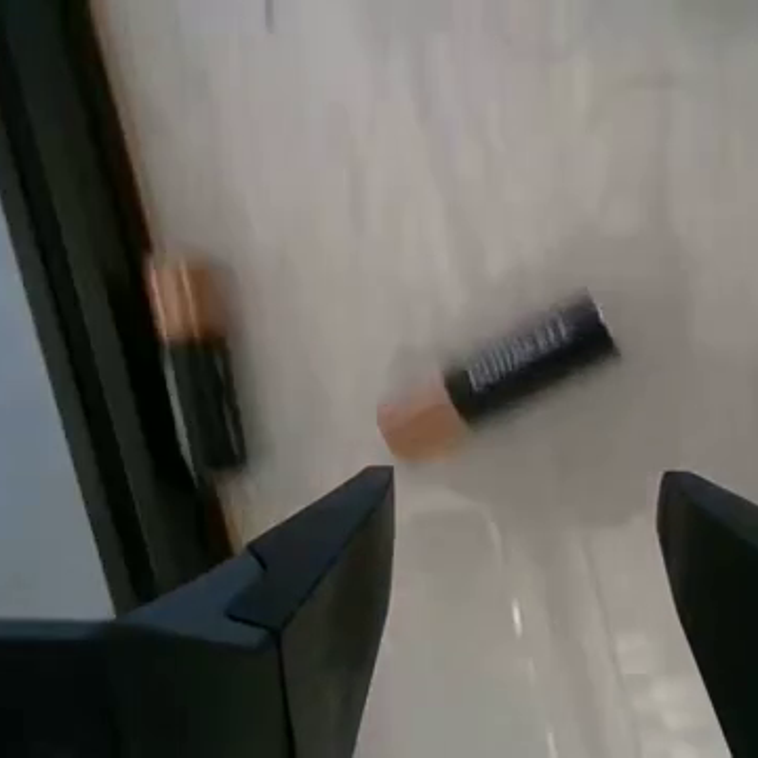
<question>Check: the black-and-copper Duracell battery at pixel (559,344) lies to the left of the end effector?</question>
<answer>no</answer>
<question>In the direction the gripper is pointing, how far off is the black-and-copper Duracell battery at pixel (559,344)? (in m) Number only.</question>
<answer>0.029</answer>
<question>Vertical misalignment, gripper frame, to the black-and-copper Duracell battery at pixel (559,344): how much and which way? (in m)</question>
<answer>up 0.018</answer>
